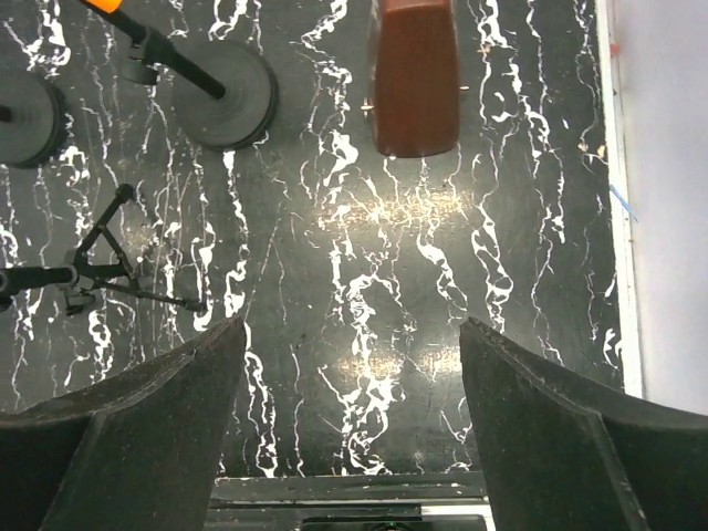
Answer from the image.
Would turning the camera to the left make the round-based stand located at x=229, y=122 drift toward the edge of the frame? no
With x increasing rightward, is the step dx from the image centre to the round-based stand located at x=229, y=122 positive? no
